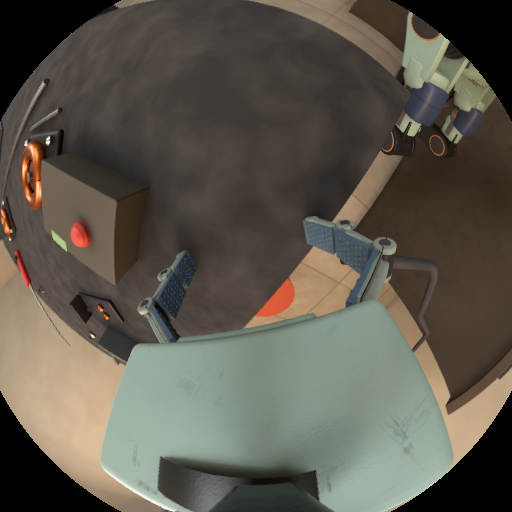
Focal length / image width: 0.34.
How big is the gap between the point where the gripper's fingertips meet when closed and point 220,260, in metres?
0.040

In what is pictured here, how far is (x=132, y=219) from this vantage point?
13.2 cm

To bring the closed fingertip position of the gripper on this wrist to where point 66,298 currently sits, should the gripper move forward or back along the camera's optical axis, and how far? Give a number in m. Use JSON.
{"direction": "forward", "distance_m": 0.105}

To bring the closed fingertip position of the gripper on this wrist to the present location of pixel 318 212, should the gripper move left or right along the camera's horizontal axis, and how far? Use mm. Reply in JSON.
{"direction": "right", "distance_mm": 59}

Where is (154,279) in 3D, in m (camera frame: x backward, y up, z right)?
(-0.199, -0.031, -0.132)

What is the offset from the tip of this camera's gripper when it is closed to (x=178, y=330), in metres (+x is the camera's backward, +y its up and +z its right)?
(-0.089, -0.141, -0.129)

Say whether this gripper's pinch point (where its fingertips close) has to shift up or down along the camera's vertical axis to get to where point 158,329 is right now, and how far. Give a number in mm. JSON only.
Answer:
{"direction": "down", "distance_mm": 56}

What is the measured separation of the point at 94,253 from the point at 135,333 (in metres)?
0.260

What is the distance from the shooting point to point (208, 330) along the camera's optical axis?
0.819 ft

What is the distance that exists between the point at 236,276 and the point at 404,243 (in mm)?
726

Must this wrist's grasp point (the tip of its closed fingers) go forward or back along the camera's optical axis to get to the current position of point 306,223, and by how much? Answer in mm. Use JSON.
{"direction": "back", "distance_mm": 25}

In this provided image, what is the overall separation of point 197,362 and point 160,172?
0.515 feet

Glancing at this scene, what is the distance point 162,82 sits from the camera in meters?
0.083

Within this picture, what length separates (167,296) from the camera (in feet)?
0.398

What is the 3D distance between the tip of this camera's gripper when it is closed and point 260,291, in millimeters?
64

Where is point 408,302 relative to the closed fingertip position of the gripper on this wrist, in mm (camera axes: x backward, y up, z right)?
(-261, -177, 537)

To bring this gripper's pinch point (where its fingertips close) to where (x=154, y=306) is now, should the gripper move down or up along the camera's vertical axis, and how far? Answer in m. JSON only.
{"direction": "down", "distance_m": 0.050}

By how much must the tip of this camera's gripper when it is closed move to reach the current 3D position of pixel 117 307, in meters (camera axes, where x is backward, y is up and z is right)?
(-0.076, -0.112, -0.258)

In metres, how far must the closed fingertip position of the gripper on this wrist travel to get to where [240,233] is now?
0.016

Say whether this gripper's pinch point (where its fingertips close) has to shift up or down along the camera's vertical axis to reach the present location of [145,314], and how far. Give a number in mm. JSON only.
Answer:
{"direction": "down", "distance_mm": 57}
